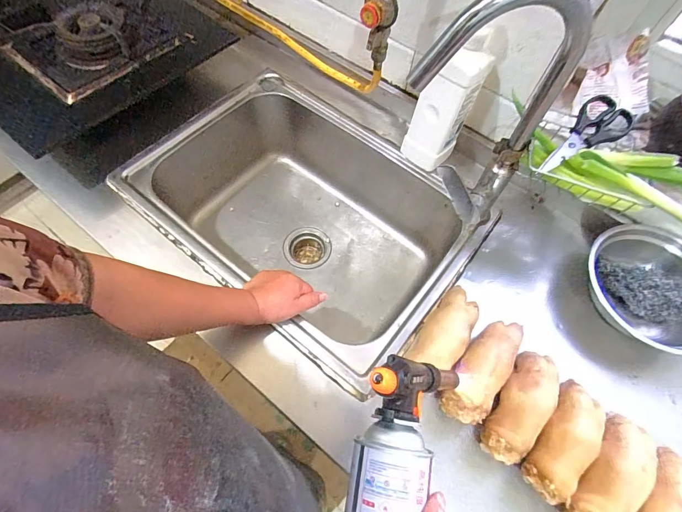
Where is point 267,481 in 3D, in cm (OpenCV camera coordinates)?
(-5.5, 16.9, 27.3)

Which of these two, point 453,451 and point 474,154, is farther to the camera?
point 474,154

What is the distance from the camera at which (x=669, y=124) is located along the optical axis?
533 millimetres

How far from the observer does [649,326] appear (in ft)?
1.94

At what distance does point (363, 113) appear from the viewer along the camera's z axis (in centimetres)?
78.8

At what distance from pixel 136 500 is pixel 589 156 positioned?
620 millimetres

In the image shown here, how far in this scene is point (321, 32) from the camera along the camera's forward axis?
770 millimetres

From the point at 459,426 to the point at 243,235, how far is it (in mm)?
586

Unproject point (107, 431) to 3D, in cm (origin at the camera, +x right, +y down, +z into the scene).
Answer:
(-11.4, 8.6, 17.9)

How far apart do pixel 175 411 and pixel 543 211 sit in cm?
69.3

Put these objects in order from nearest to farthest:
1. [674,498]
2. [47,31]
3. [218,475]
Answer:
[218,475] < [674,498] < [47,31]

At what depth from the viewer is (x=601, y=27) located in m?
0.62

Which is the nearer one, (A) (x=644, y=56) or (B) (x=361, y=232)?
(A) (x=644, y=56)

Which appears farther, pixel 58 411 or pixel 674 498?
pixel 674 498

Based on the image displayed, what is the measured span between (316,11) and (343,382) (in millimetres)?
723

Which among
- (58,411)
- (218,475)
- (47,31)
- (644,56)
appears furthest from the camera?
(47,31)

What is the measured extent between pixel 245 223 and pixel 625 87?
29.16 inches

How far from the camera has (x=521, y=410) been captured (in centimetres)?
47.2

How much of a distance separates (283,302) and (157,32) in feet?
1.83

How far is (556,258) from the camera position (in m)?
0.67

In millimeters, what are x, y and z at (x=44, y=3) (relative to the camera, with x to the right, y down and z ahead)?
(-535, -457, 661)

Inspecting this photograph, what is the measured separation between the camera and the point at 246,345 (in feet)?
1.79

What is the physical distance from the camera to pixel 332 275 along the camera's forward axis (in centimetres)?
82.5
